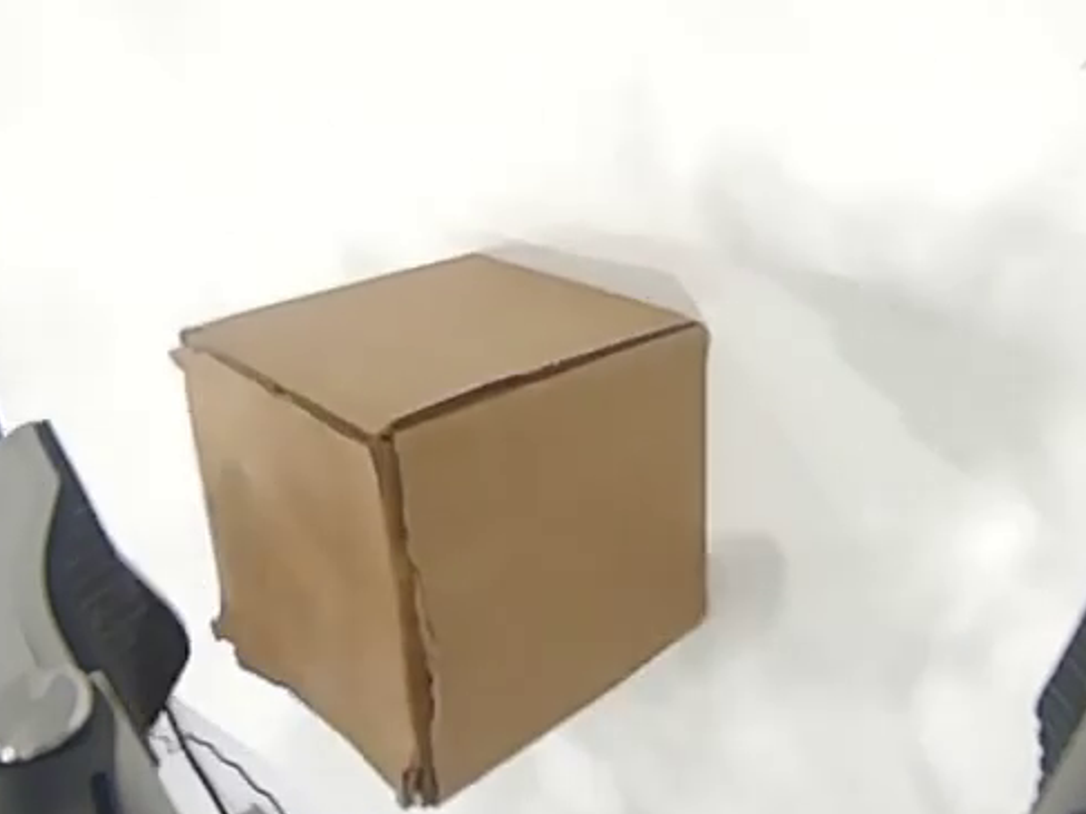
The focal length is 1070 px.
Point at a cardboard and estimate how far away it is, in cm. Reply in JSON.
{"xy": [458, 487], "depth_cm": 19.0}
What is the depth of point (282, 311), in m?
0.236
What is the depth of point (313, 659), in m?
0.221
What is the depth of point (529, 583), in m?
0.207
